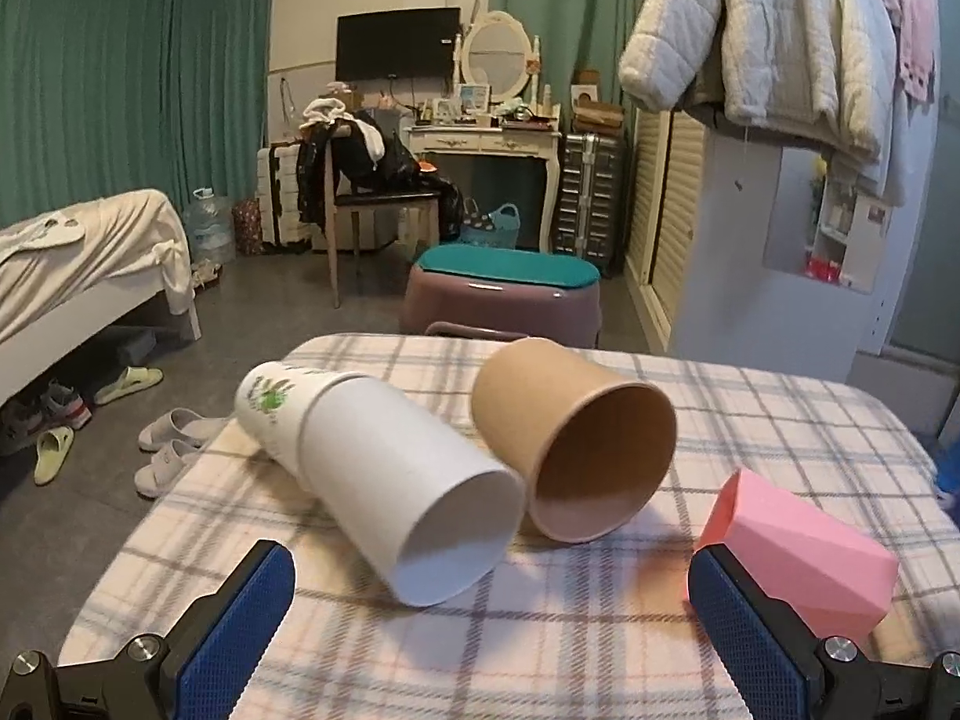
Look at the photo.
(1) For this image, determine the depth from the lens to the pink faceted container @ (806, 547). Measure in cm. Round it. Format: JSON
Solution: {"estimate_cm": 16}
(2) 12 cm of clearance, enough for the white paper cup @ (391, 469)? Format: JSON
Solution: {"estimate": true}
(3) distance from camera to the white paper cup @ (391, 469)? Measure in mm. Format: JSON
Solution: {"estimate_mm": 188}
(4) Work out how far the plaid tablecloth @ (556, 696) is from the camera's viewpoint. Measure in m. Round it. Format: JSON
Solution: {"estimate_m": 0.17}
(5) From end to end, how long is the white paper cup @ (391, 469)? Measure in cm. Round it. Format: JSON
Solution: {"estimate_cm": 11}
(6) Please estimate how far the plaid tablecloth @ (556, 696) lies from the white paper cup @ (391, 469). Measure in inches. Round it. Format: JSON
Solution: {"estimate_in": 5}
